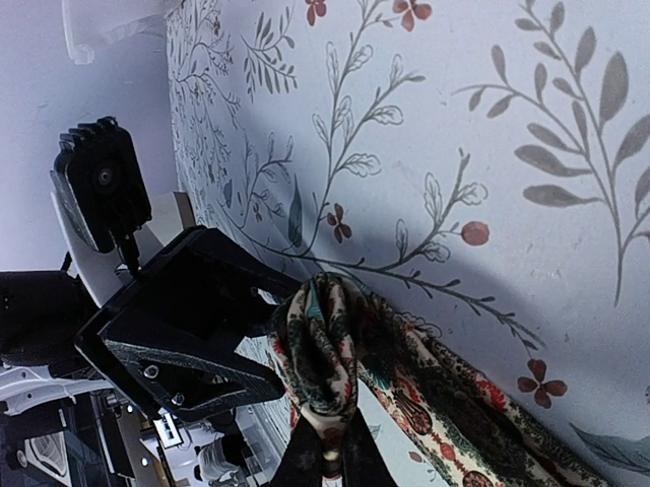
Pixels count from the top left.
Please compute the straight-line distance between pixel (435, 221) and pixel (184, 396).
A. 38 cm
B. 14 cm
C. 23 cm
B. 14 cm
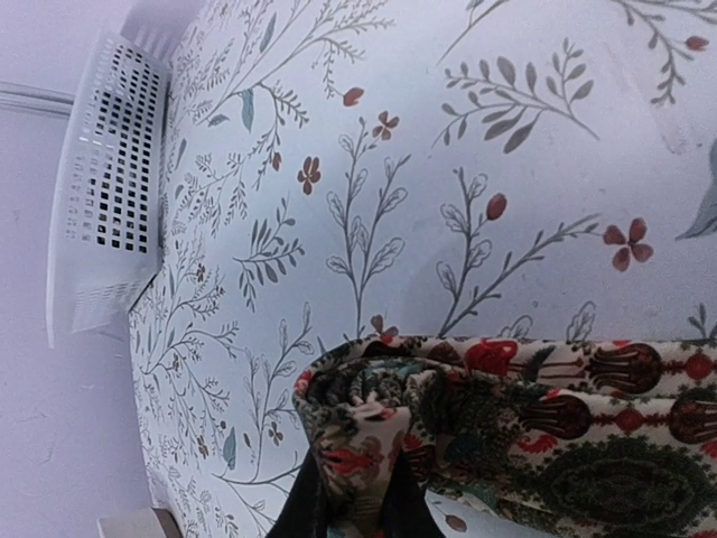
Please compute the straight-line distance between pixel (652, 303) and pixel (236, 317).
A. 33 cm
B. 19 cm
B. 19 cm
